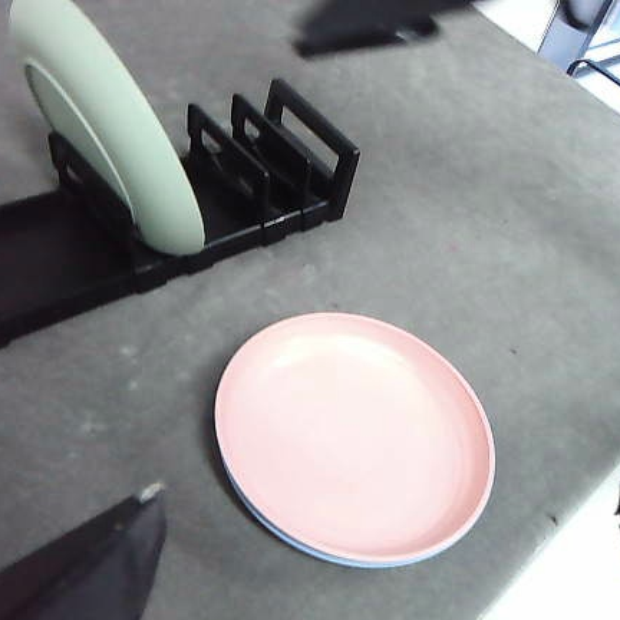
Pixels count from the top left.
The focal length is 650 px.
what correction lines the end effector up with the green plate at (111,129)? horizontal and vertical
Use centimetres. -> left: 16.5cm; up: 5.5cm
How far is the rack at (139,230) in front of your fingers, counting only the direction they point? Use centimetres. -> 36.3cm
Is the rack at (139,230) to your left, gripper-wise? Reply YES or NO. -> YES
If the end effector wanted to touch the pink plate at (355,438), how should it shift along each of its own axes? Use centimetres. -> left: 3.0cm; down: 16.1cm; forward: 31.9cm
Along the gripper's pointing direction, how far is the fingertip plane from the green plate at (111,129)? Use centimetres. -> 29.3cm
